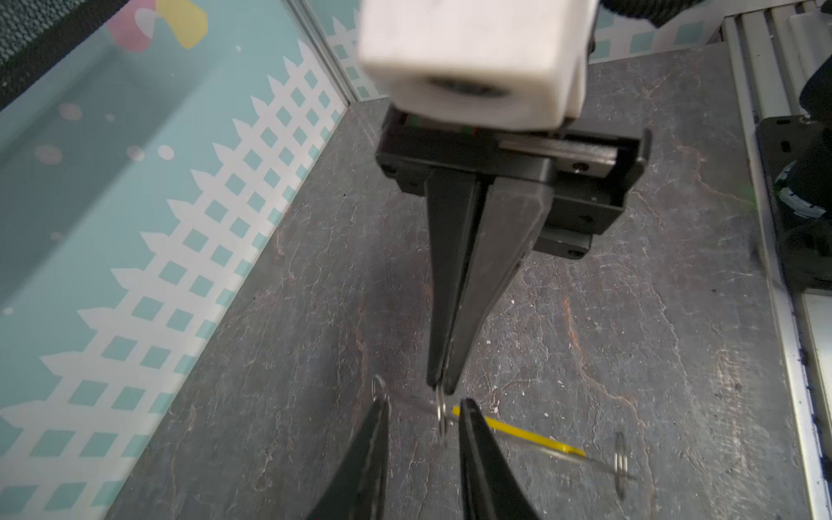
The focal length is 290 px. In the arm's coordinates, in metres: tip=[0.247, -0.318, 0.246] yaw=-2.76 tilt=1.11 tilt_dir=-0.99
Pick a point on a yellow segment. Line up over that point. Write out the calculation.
Yellow segment: pixel (501, 427)
Going straight down, the gripper lands at: (513, 449)
Gap right in the picture: about -0.008 m
Gap up in the picture: about 0.017 m
Picture right, in the arm's axes = (cos(yaw), sin(yaw)) = (cos(-2.76), sin(-2.76)) = (-0.928, -0.372)
Picture up, in the arm's axes = (-sin(yaw), cos(yaw)) = (0.372, -0.928)
Move = gap right * picture right + gap up * picture up = -0.008 * (-0.928, -0.372) + 0.017 * (0.372, -0.928) = (0.014, -0.013) m
Target = tip + move = (0.247, -0.318) + (0.014, -0.013) = (0.261, -0.331) m
Length of the move = sqrt(0.014^2 + (-0.013)^2) = 0.019 m
Lined up before the move (within 0.02 m)? 0.019 < 0.02, so yes
